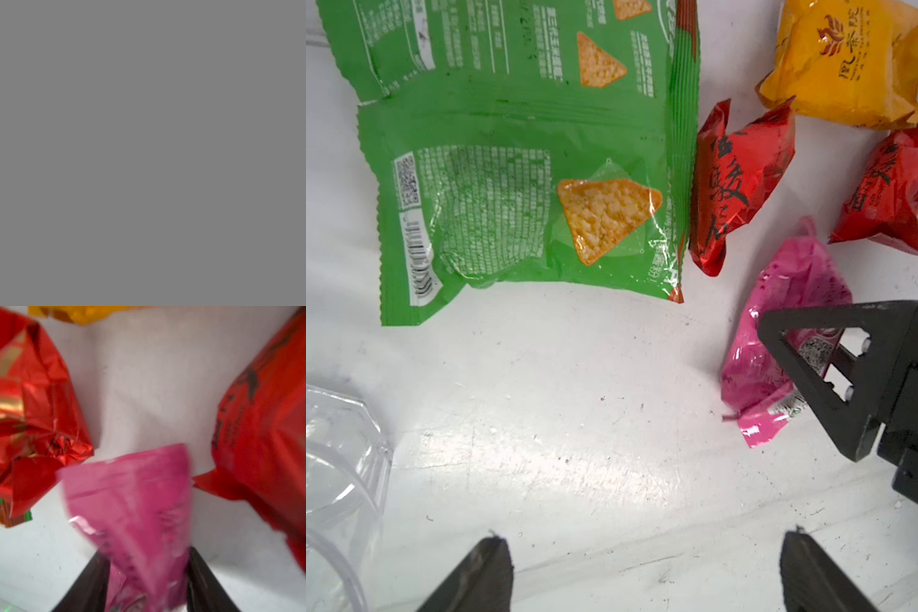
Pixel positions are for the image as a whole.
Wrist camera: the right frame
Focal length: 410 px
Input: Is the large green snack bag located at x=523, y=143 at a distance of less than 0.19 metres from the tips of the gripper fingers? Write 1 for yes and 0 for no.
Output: 1
